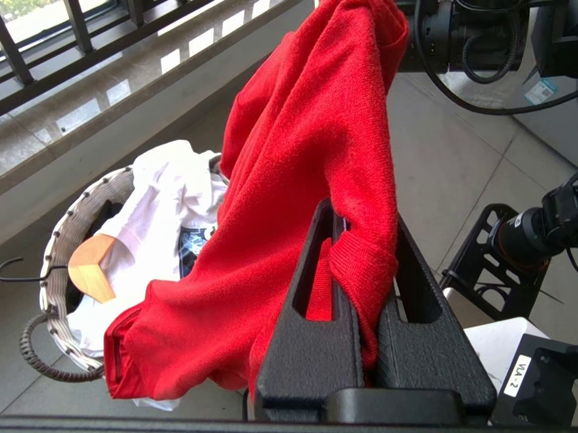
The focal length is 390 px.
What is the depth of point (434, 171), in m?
1.35
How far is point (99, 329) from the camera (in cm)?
60.4
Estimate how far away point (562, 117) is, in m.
1.43
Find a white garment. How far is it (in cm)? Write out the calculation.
Location: (176, 197)
Opposite edges: (101, 228), (179, 268)
Size in pixels = √((179 − 101)² + (268 − 228)²) = 88 px
True size ≈ 14.8 cm
Distance from the camera = focal length × true size / size in pixels = 390 × 14.8 / 88 = 65.6 cm
